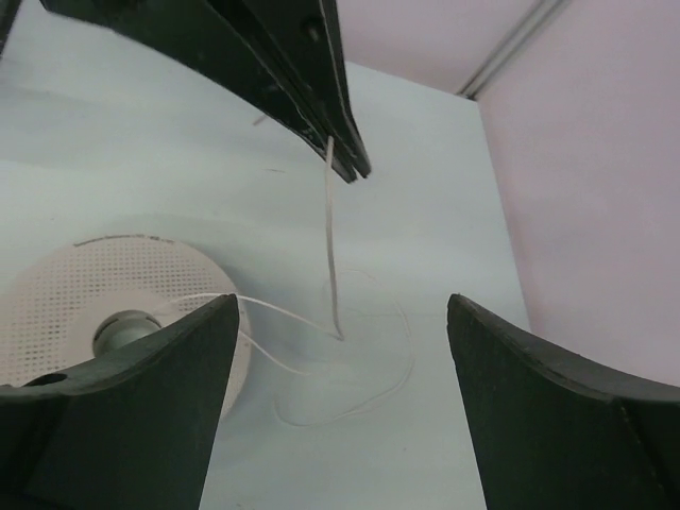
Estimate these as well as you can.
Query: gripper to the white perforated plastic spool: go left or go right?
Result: Left
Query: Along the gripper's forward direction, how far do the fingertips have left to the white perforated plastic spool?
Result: 9.6 cm
